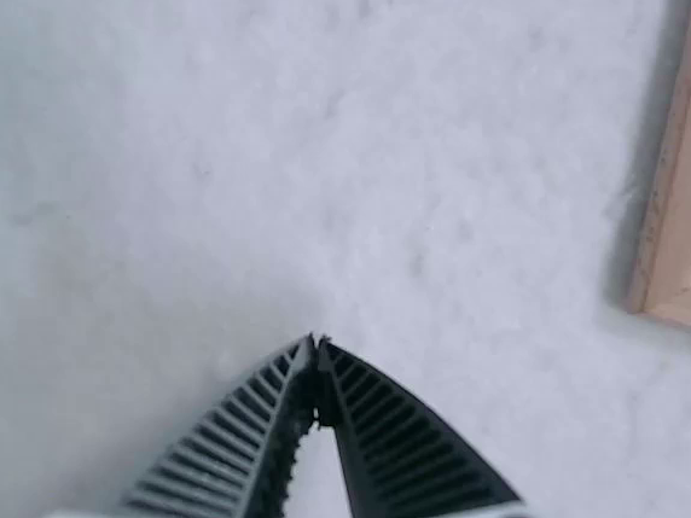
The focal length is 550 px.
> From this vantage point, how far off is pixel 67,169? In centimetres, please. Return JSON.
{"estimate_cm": 15.2}
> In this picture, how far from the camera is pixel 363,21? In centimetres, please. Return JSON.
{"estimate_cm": 15.6}
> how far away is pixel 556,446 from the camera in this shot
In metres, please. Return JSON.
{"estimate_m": 0.155}
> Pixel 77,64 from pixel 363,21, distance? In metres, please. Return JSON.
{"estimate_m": 0.081}
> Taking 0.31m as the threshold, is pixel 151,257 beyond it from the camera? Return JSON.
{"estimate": false}
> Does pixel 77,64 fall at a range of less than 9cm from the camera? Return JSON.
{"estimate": false}
